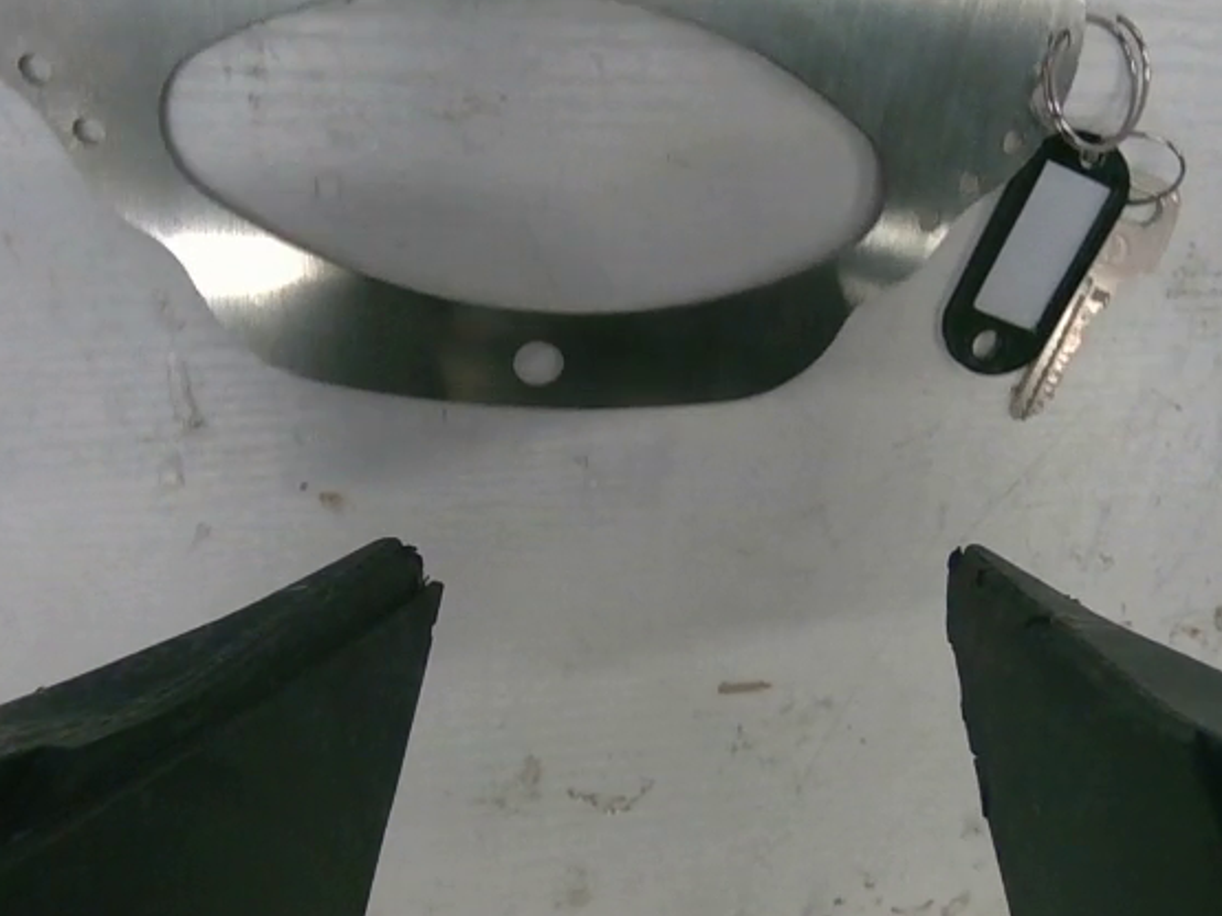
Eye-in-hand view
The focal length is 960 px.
**Question:** Please, the length of the black-framed tag at <1066, 192>?
Options: 3.4 inches | 0.9 inches | 1.7 inches
**Answer:** 1.7 inches

**Question:** Say how far the black-framed tag at <1066, 192> is from the silver key at <1130, 254>.
**Answer:** 0.8 inches

**Question:** Report the depth value at the silver key at <1130, 254>.
Options: 20.8 inches | 12.4 inches | 34.7 inches | 7.4 inches
**Answer:** 7.4 inches

